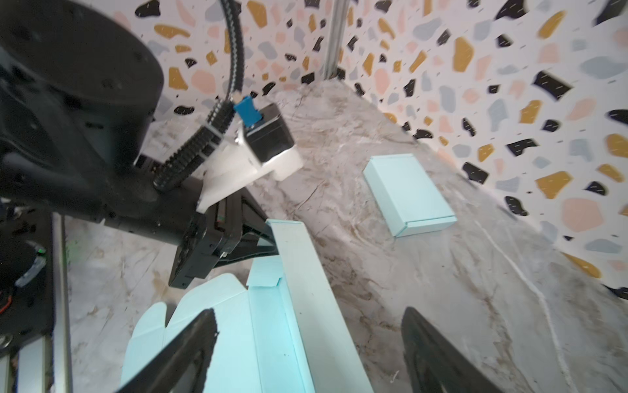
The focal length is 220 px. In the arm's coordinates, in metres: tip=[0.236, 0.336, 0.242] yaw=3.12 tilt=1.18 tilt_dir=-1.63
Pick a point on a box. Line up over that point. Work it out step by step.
Box: pixel (415, 209)
Going straight down, the gripper lands at: (289, 370)
Gap right in the image: about 0.206 m
Gap up in the image: about 0.204 m
Image right, in the arm's axes = (cos(yaw), sin(yaw)) = (cos(3.12), sin(3.12)) = (-1.000, 0.022)
Image up, in the arm's axes = (-sin(yaw), cos(yaw)) = (-0.022, -1.000)
Move = gap right * image right + gap up * image up = 0.206 * (-1.000, 0.022) + 0.204 * (-0.022, -1.000) = (-0.210, -0.199) m
New position = tip + move = (0.236, 0.336) + (-0.210, -0.199) = (0.026, 0.137) m
Distance to move = sqrt((-0.210)^2 + (-0.199)^2) = 0.289 m
Lined up to begin with (within 0.02 m)? 0.289 >= 0.02, so no
